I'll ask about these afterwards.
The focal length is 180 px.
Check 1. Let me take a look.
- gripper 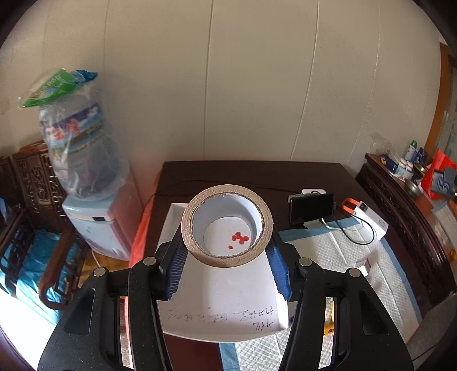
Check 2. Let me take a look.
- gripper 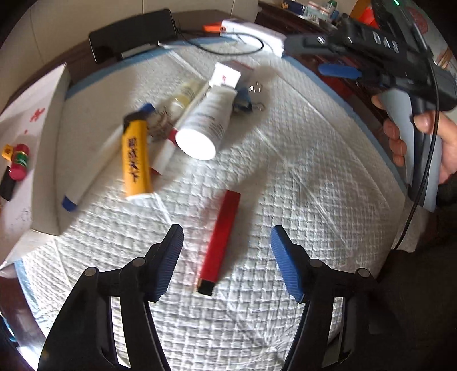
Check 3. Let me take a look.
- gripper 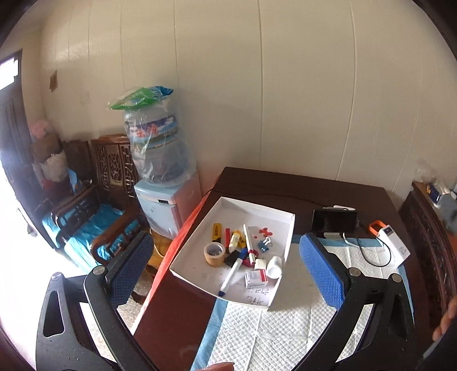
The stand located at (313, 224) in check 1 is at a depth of 44 cm.
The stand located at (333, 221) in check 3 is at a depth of 45 cm.
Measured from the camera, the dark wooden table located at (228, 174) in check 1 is 61 cm away.
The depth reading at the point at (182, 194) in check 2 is 14 cm.
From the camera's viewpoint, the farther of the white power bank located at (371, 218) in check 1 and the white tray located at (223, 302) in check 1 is the white power bank.
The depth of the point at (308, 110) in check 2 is 22 cm.
